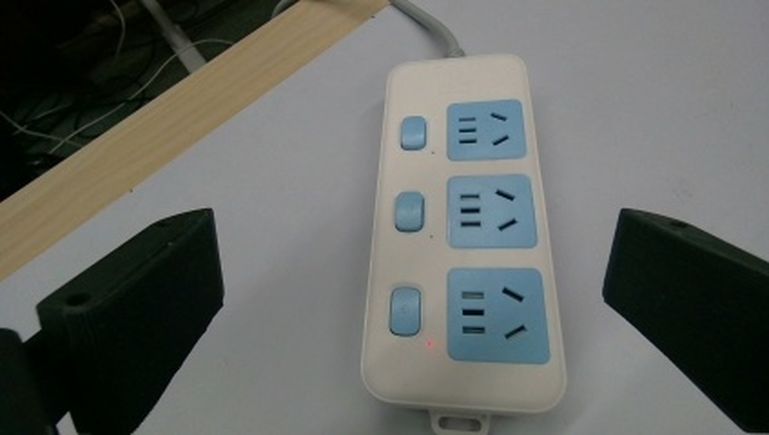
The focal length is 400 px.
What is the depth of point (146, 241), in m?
0.075
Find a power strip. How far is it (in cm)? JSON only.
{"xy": [463, 345], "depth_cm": 14.0}
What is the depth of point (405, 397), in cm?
13.6
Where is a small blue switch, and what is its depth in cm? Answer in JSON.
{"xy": [405, 299], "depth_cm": 15.2}
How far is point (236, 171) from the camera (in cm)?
23.7
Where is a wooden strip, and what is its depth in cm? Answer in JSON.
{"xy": [55, 203], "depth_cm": 28.3}
